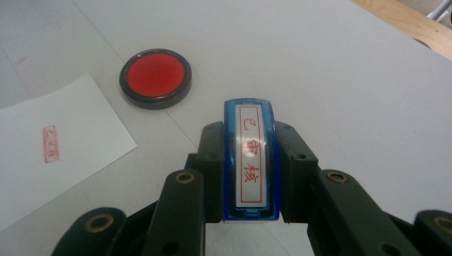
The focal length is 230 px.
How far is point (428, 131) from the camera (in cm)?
22.3
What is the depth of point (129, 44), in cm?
26.1
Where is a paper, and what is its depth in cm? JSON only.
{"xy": [65, 136], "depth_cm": 20.3}
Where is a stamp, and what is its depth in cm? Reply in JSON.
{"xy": [50, 148], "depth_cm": 19.6}
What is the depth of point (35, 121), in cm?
20.8
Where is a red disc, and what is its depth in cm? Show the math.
Position in the image: (156, 74)
Edge pixels: (127, 75), (183, 75)
Span in the image = 183 - 127 = 56 px
Physical span ≈ 5.4 cm
Distance from the camera = focal length * physical span / span in the image = 230 * 5.4 / 56 = 22.2 cm
